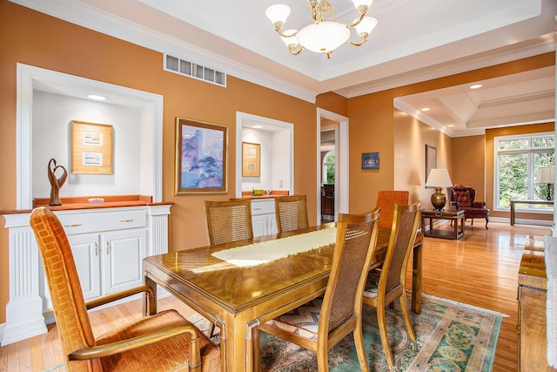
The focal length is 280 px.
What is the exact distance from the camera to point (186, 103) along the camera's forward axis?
10.5 ft

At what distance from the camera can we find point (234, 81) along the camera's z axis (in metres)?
3.67

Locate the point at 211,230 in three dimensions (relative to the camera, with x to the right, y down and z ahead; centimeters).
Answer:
(-52, 35, 216)

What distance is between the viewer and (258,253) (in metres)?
1.78

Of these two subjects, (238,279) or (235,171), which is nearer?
(238,279)

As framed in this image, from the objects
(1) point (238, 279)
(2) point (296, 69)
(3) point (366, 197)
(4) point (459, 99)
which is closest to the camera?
(1) point (238, 279)

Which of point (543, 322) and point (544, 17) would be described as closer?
point (543, 322)

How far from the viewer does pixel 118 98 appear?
9.19 ft

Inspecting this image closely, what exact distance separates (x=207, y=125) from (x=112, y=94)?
1.03 metres

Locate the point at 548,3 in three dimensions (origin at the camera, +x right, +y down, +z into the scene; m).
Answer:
(2.42, -1.63, 2.47)

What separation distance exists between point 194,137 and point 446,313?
315cm

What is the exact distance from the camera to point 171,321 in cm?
141

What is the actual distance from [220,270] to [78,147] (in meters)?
2.38

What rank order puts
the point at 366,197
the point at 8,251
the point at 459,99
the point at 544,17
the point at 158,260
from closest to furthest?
the point at 158,260 < the point at 8,251 < the point at 544,17 < the point at 366,197 < the point at 459,99

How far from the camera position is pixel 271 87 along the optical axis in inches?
163

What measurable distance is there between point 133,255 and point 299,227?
67.5 inches

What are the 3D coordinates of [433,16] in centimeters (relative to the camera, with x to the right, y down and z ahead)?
(168, -183, 297)

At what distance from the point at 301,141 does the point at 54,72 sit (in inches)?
129

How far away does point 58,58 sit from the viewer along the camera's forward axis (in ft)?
7.75

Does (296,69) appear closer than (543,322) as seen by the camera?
No

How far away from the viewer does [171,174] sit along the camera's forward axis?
3.08 meters

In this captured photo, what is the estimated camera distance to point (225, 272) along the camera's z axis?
143 cm

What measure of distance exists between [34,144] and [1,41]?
2.85 feet
